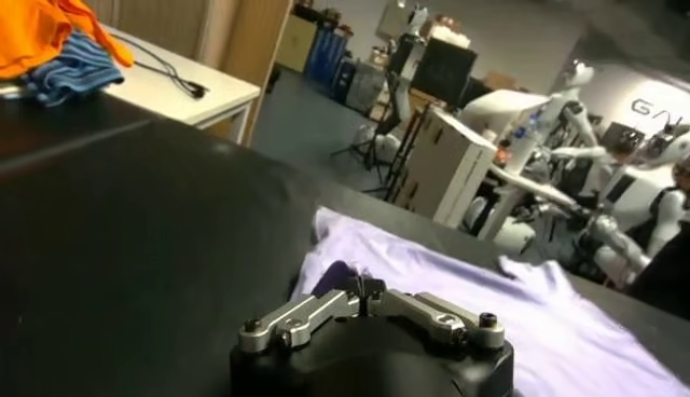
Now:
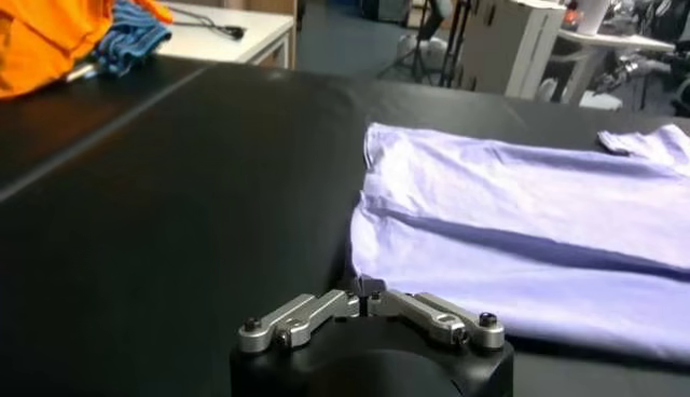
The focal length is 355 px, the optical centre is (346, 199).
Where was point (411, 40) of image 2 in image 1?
[369, 131]
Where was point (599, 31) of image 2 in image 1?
[521, 174]
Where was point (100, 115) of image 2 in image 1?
[0, 147]
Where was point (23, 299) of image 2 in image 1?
out of view
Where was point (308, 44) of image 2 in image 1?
[274, 109]
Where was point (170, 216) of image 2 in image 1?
[30, 298]
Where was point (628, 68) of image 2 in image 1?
[540, 207]
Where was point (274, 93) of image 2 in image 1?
[212, 167]
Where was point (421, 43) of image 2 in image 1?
[377, 136]
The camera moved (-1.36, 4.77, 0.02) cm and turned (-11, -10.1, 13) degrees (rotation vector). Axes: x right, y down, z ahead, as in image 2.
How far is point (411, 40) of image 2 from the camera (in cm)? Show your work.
Match in image 1: (369, 131)
Lens distortion: small
Without the rotation = (369, 131) rotated by (11, 10.1, -13) degrees = (411, 43)
Shift in y = 43 - 40 = 3 px, too small to triangulate
Depth by eye ≈ 373.7 cm
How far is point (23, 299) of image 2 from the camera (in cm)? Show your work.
Match in image 1: out of view, so can't triangulate
Depth by eye ≈ 22.2 cm
